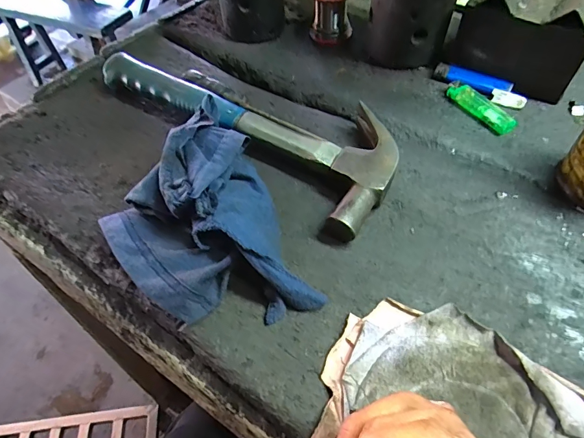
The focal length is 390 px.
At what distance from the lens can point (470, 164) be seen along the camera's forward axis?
36.4 centimetres

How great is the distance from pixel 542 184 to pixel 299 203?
21.6 cm

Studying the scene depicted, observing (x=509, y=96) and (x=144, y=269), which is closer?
(x=144, y=269)

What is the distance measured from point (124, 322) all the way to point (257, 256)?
0.439 feet

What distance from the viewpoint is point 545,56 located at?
1.255 ft

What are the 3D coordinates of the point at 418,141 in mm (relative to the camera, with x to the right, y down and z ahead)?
(125, -76, 387)

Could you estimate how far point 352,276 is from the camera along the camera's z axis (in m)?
0.31

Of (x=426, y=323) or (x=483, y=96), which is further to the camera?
(x=483, y=96)

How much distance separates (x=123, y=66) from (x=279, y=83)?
0.17m

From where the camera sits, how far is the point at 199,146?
31.6 centimetres

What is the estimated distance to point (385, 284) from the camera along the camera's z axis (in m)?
0.30

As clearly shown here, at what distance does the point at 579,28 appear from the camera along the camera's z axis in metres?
0.35

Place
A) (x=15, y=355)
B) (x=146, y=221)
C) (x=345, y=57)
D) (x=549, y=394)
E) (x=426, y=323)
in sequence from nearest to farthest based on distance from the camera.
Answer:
(x=549, y=394) < (x=426, y=323) < (x=146, y=221) < (x=345, y=57) < (x=15, y=355)

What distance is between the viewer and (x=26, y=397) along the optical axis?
42.45 inches

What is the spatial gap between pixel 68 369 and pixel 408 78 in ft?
3.84

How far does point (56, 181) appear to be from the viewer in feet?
1.24

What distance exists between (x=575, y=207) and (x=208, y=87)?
1.197 ft

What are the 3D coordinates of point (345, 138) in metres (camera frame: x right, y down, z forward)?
(0.054, -0.080, 0.391)

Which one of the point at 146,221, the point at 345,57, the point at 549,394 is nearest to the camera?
the point at 549,394

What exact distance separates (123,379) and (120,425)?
0.990 ft

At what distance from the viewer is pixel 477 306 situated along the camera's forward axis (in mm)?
283

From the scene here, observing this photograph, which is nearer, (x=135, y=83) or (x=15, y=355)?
(x=135, y=83)

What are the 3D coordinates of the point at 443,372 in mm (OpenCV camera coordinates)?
(96, 97, 248)
